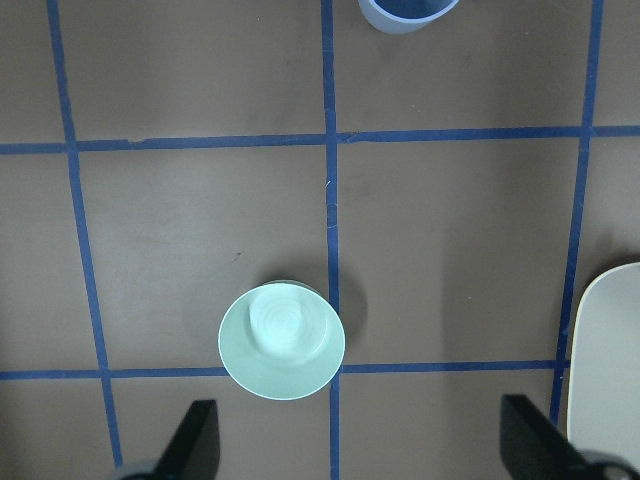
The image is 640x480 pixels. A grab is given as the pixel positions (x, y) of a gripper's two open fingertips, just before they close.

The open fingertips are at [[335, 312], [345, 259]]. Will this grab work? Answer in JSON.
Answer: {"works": false, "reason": "finger_hits_object"}

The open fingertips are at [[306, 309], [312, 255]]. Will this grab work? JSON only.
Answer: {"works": true}

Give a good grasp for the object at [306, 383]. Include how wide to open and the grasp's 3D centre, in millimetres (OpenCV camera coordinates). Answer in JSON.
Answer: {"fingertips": [[283, 401], [287, 354]], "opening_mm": 54, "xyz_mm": [-37, 141, 474]}

